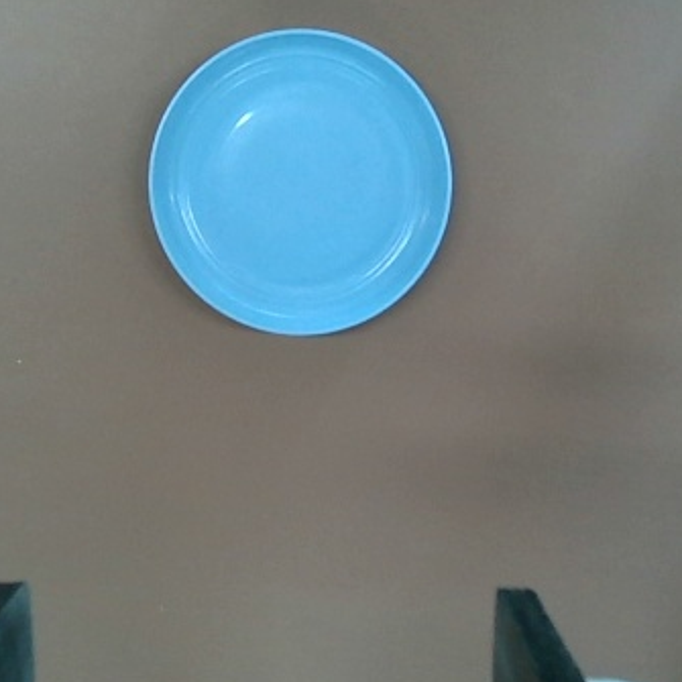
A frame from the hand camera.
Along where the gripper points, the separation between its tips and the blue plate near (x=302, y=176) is 38.4 cm.
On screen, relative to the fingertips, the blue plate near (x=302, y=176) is higher.
